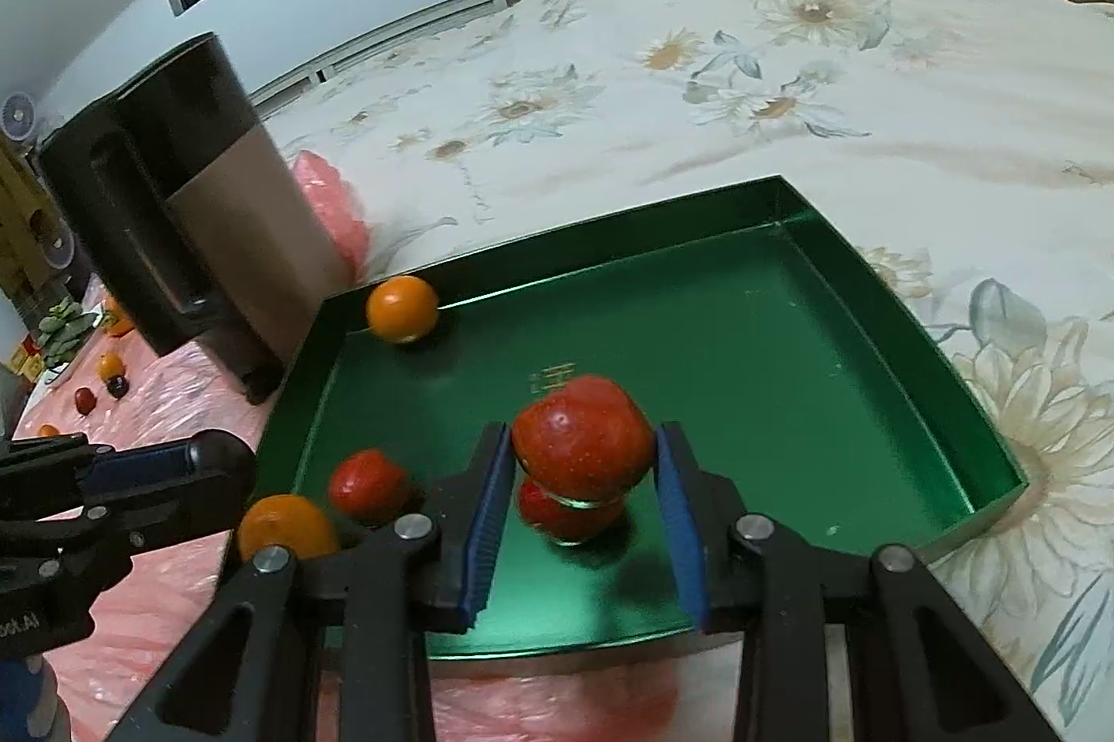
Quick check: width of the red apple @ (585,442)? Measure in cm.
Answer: ~3.0 cm
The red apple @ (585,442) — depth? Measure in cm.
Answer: ~10.4 cm
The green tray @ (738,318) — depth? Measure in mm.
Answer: ~228 mm
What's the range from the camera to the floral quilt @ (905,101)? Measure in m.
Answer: ~0.324 m
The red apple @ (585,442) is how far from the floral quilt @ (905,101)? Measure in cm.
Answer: ~41.3 cm
